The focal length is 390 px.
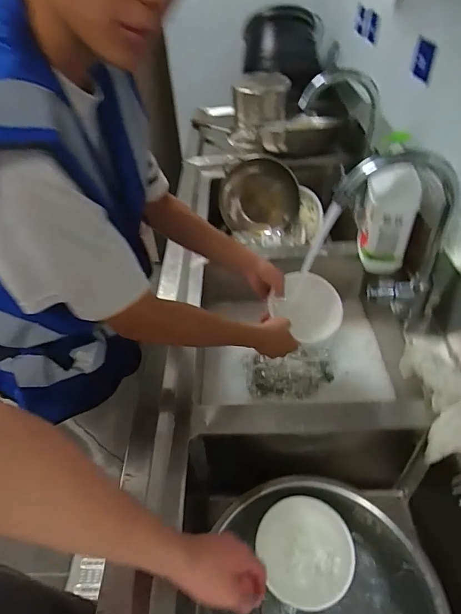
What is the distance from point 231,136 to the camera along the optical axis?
1406 millimetres

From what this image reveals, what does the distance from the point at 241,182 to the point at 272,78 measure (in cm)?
43.1

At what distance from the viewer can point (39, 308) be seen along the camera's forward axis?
0.487m

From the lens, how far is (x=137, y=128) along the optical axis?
25.08 inches

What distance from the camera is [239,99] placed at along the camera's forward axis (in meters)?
1.425

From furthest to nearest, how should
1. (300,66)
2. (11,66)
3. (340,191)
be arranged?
(300,66), (340,191), (11,66)

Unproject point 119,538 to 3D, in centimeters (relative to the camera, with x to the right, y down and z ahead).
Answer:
(-10.3, 21.3, 35.8)

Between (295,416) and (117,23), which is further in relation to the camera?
(295,416)

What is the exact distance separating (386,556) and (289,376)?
37.0 cm

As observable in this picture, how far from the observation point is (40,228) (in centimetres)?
40.0

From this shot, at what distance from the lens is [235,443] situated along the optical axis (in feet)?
2.417

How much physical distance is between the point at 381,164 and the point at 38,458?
1.847 feet

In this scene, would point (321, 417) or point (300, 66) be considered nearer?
point (321, 417)

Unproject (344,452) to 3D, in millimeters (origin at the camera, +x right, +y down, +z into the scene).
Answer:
(201, 257, 688)

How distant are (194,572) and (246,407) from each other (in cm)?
26.8

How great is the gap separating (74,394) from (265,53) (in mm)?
1491

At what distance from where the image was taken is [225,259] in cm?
76.8

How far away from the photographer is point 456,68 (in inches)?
44.29

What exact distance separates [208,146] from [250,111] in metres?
0.208

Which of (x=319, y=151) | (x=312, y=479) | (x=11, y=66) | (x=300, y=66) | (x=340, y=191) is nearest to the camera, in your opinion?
(x=11, y=66)

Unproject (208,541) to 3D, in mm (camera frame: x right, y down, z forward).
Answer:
(-25, 265, 438)

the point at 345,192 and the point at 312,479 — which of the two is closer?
the point at 345,192

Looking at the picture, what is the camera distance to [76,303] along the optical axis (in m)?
0.455
